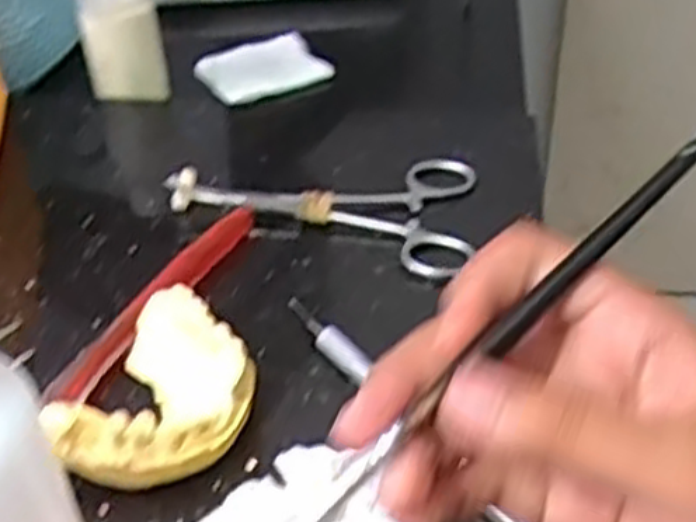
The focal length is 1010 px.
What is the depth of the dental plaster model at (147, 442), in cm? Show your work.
Opposite edges: (231, 326), (81, 478)
True size ≈ 6.6 cm
Size in the image = √((231 − 81)² + (478 − 326)²) = 214 px
Depth = focal length × true size / size in the image = 1010 × 6.6 / 214 = 31.1 cm
